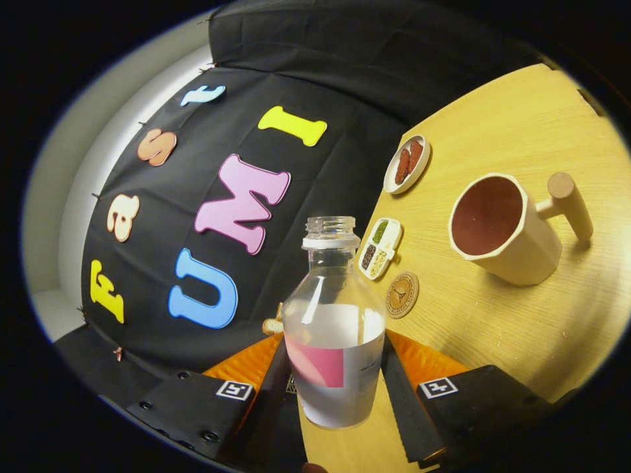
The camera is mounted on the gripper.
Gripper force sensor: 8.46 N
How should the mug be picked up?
By its handle, keeping it upright.
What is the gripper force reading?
The gripper force sensor reads 8.46 N.
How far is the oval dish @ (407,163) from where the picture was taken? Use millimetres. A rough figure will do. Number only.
534
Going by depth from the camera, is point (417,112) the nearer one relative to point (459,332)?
no
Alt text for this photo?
A robot gripper holds an open bottle near a wooden table set with a mug and small dishes, with colorful letters on a black backdrop.
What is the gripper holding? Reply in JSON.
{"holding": "clear bottle with a pink label"}
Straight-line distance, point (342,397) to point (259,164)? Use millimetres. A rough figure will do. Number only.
842
